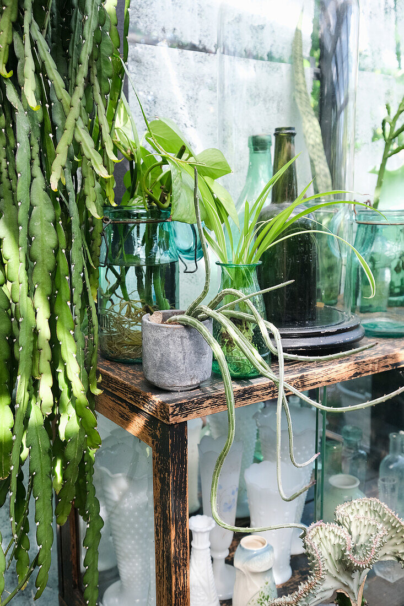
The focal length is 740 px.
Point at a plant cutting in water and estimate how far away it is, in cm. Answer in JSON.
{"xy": [150, 234], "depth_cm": 101.7}
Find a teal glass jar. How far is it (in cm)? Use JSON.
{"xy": [134, 277], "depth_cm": 102.5}
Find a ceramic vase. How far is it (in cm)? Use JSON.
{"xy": [223, 506], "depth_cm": 112.3}
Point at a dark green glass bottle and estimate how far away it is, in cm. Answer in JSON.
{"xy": [289, 250], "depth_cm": 106.4}
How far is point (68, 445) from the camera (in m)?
0.87
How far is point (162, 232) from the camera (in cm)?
102.3
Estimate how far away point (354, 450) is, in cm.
124.9
